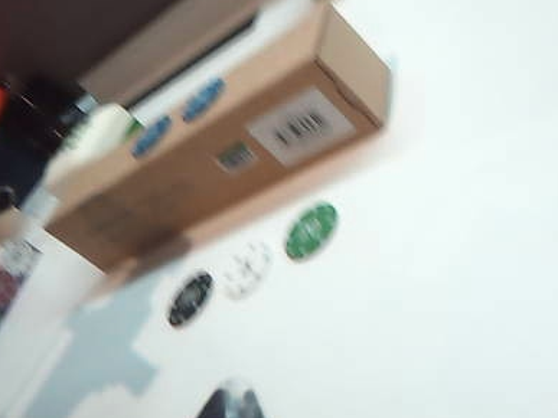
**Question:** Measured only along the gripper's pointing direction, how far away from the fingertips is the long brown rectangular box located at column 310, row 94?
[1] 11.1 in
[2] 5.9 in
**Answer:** [1] 11.1 in

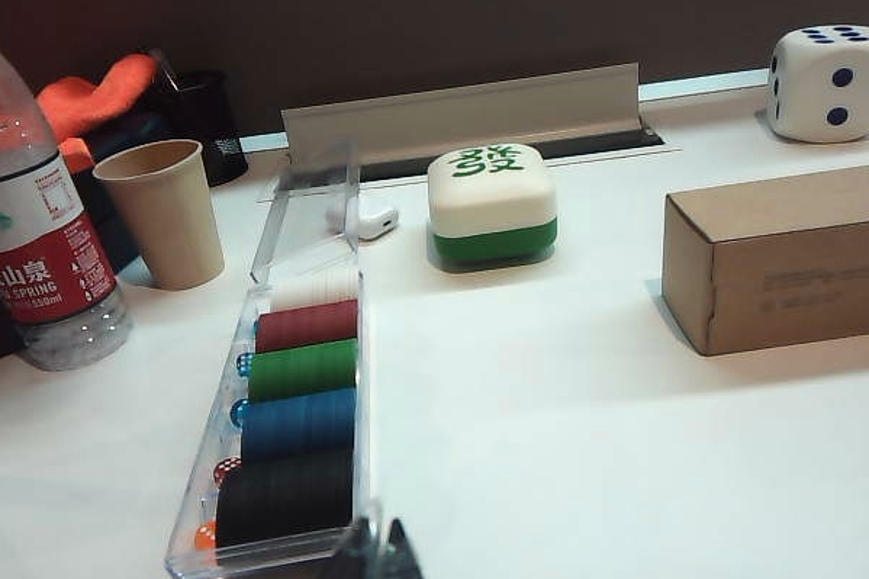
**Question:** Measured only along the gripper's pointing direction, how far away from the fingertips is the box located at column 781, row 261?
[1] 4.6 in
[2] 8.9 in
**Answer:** [2] 8.9 in

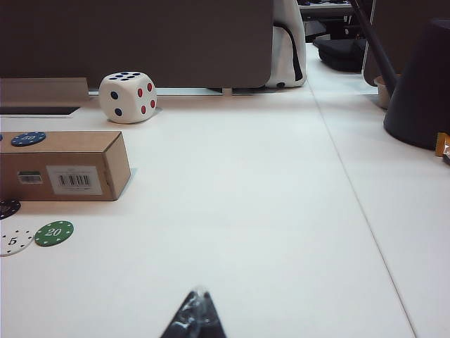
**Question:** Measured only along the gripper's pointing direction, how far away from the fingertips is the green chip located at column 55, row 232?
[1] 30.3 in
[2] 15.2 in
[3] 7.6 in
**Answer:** [3] 7.6 in

